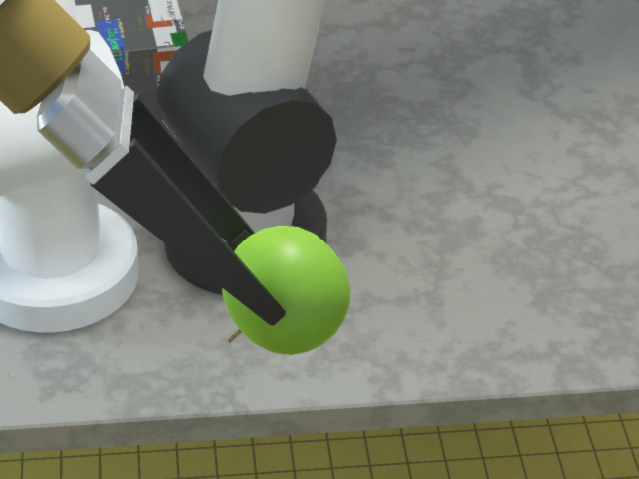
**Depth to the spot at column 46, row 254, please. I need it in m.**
1.24 metres

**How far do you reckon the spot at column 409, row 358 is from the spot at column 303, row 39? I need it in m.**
0.26 metres

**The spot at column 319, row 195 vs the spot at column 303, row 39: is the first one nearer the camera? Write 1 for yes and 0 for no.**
0

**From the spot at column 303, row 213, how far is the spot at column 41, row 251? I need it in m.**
0.22 metres

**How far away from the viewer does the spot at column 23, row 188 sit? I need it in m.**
1.19 metres

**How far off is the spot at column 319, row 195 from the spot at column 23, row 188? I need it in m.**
0.30 metres

